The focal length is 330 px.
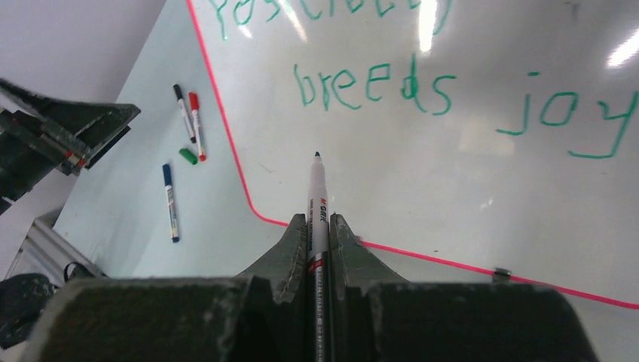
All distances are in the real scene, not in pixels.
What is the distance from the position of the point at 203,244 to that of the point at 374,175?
0.997 feet

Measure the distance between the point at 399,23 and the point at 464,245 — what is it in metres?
0.21

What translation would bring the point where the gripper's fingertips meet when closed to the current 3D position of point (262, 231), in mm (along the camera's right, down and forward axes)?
(-83, 52, 306)

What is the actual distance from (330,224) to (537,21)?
0.19 metres

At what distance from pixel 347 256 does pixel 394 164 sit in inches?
8.93

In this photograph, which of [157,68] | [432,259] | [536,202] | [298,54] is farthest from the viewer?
[157,68]

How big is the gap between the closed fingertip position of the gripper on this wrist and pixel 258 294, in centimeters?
11.6

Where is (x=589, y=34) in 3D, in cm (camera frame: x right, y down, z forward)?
(16.1, -8.9, 19.3)

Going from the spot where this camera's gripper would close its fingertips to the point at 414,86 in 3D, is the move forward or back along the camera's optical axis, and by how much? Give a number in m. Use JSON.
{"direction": "forward", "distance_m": 0.110}

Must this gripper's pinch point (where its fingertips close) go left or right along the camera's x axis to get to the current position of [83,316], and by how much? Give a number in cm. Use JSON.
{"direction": "left", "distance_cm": 2.4}

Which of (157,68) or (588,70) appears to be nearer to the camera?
(588,70)

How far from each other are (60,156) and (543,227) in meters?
0.47

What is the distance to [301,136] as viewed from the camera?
0.34m

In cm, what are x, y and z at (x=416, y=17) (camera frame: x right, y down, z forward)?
(6.8, -11.9, 23.2)

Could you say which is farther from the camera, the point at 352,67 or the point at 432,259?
the point at 432,259

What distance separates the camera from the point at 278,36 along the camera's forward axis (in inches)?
11.42

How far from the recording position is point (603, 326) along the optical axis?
285mm

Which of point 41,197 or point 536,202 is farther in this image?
point 41,197

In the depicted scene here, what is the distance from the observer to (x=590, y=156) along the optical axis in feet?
0.74

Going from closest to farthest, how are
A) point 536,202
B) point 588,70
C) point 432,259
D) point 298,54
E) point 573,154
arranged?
point 588,70, point 573,154, point 536,202, point 298,54, point 432,259

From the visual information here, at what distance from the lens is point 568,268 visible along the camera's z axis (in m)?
0.28

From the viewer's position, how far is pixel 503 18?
208 mm

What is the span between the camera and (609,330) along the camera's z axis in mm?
283

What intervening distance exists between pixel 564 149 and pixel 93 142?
1.437 feet

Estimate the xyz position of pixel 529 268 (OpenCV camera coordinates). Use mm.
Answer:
(188, 78, 292)

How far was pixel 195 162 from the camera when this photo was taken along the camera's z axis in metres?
0.54

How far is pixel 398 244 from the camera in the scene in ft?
1.14
